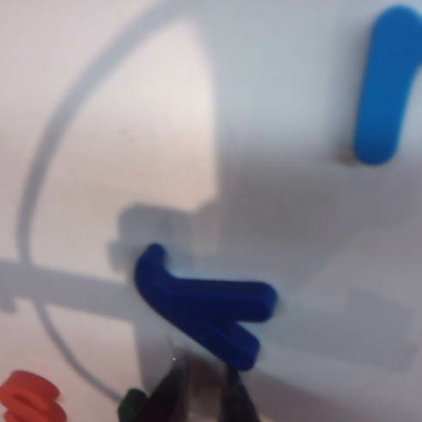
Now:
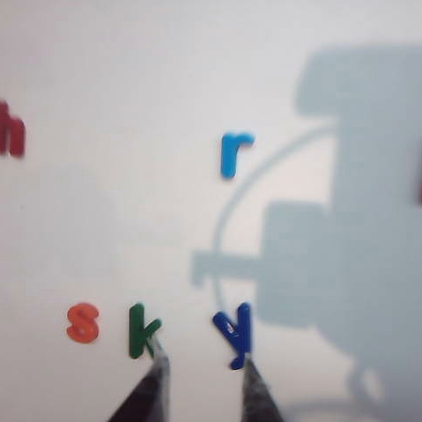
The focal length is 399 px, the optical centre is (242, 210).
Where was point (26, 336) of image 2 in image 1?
out of view
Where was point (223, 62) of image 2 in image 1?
out of view
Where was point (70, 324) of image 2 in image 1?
[5, 409]
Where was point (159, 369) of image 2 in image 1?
on the gripper
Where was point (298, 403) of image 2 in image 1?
out of view
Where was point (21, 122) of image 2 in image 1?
out of view
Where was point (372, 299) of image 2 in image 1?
out of view
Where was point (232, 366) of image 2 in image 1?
out of view
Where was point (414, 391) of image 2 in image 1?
out of view
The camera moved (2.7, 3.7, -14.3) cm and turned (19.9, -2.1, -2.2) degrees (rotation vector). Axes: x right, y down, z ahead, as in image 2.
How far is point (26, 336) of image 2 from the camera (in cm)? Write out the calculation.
In image 1: out of view, so can't triangulate
Depth ≈ 26.0 cm
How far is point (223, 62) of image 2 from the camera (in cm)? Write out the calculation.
In image 1: out of view, so can't triangulate
Depth ≈ 20.2 cm
